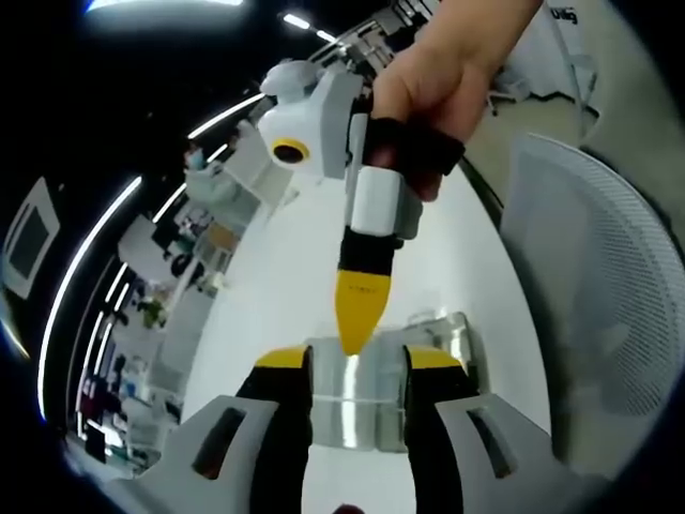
Query: i need the depth for the box at column 456, row 334
Answer in cm. A rough figure will do.
Result: 24
Query: Work out how far the spot at column 332, row 110 is from the camera's viewpoint. Answer in cm. A rough figure will do.
Result: 12
Query: Looking at this photo, is the spot at column 458, row 76 or the spot at column 294, row 265 farther from where the picture was taken?
Result: spot at column 294, row 265
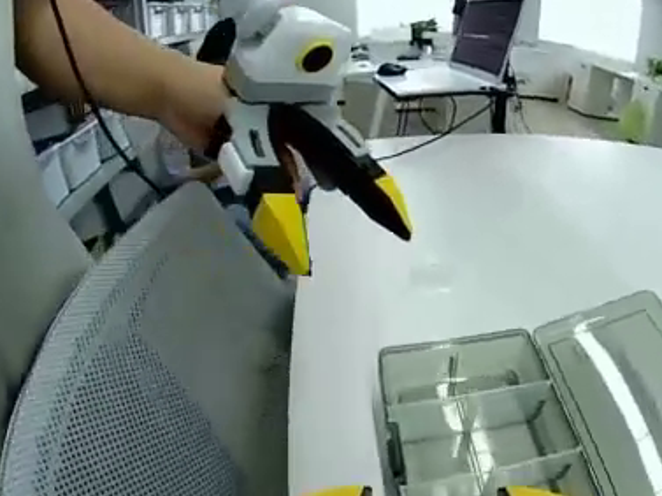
Query: i need the depth for the box tray at column 473, row 440
Answer in cm. A rough figure will do.
Result: 23
Query: Work out how far the spot at column 608, row 442 is from the camera's viewpoint. Answer in cm. A rough figure will do.
Result: 16
Query: Looking at this photo, is the spot at column 582, row 132 or the spot at column 620, row 475 farther from where the picture was taken?
Result: spot at column 582, row 132
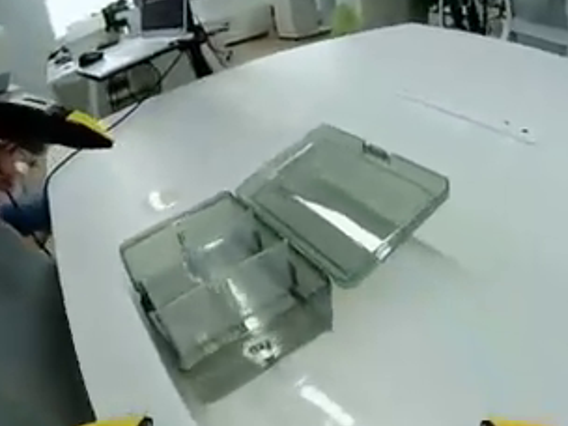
Query: i need the depth for the tray at column 221, row 288
Answer in cm. A rough figure will do.
Result: 27
Query: Work out how far the spot at column 58, row 357 is from the camera's viewpoint. Answer in cm. A rough figure will do.
Result: 31
Query: Looking at this photo, is the spot at column 477, row 210 or the spot at column 296, row 389 farther from where the picture was taken?
Result: spot at column 477, row 210
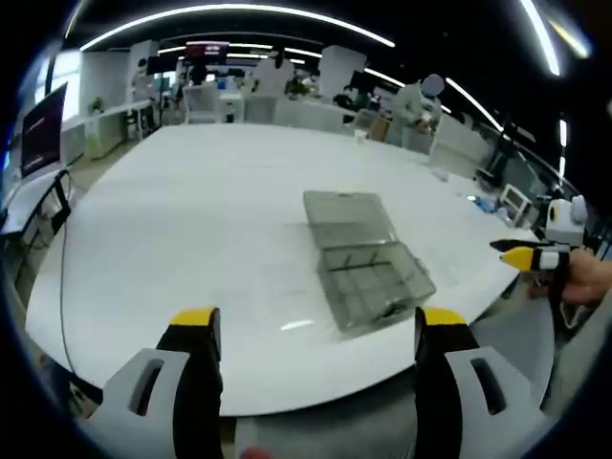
Query: i need the depth for the person at column 418, row 107
Answer in cm. A rough figure will do.
Result: 136
Query: Work out how far the spot at column 331, row 302 is from the camera's viewpoint. Answer in cm. A rough figure will do.
Result: 27
Query: Looking at this photo, is the spot at column 314, row 62 or the spot at column 212, row 121 farther from where the picture was taken?
Result: spot at column 314, row 62
